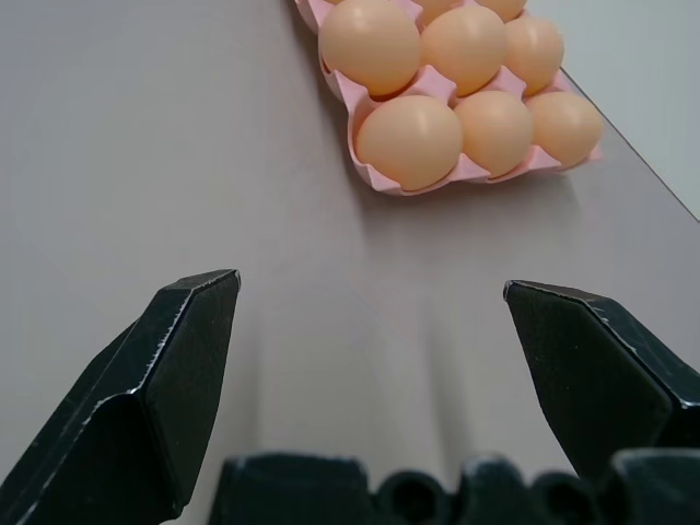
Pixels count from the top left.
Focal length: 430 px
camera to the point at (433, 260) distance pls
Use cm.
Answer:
Depth: 19.6 cm.
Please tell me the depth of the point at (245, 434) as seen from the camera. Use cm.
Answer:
The camera is 14.4 cm from the point at (245, 434).
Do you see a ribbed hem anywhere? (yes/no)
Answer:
No.
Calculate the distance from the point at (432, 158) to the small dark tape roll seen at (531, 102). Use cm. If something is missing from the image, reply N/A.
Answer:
N/A
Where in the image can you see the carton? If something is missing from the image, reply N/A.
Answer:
(383, 179)
